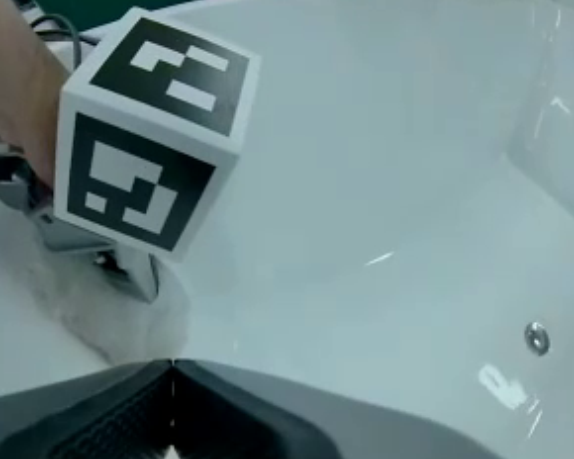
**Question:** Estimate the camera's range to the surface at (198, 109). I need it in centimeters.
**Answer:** about 8.7 centimeters

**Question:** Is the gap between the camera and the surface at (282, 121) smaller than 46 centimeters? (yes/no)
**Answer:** yes

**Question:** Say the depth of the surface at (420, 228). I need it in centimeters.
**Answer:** about 61.6 centimeters

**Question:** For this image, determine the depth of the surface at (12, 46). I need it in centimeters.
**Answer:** about 7.1 centimeters

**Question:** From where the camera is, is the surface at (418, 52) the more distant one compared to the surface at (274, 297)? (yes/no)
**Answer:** no

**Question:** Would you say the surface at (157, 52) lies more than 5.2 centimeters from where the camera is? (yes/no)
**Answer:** yes

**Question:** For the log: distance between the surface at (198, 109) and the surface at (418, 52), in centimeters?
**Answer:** about 39.5 centimeters

